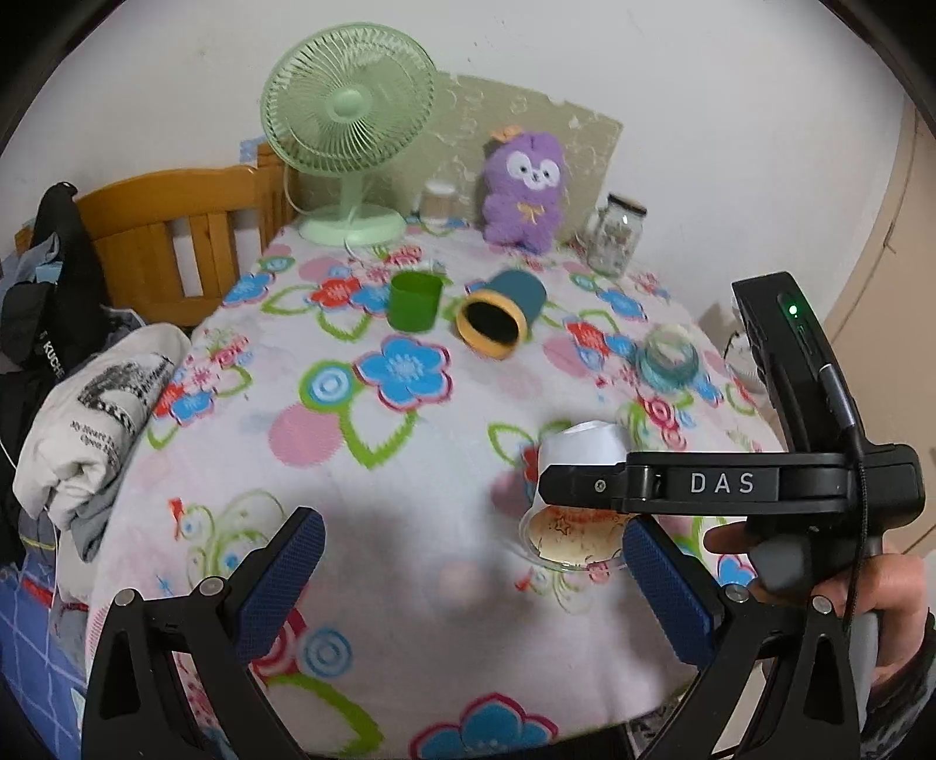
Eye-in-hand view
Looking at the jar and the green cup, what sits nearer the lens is the green cup.
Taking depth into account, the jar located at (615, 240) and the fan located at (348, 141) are 17 inches apart.
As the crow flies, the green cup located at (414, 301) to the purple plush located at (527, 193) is 13 inches.
